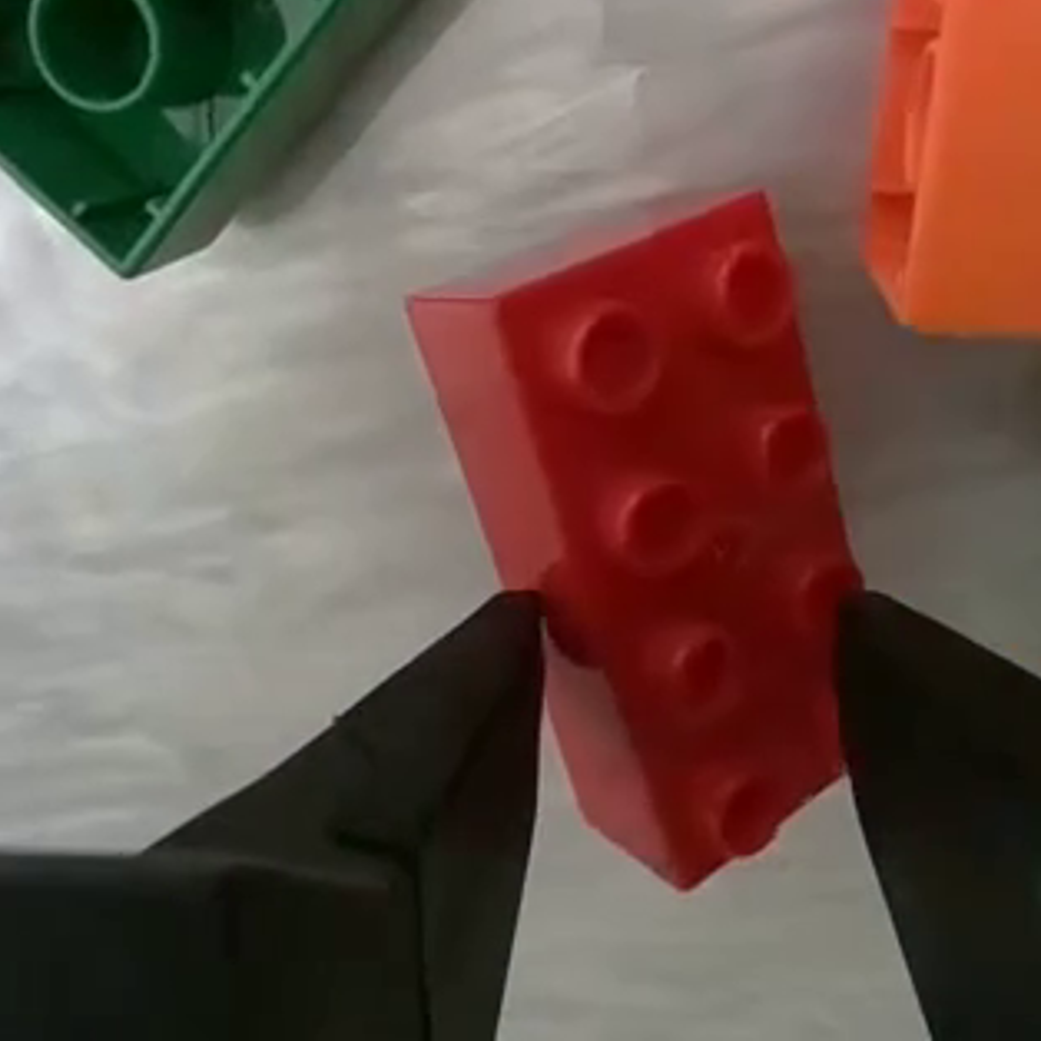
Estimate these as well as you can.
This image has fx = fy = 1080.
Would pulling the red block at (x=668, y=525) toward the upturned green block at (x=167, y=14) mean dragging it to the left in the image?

yes

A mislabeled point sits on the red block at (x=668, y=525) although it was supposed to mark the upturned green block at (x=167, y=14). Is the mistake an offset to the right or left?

right

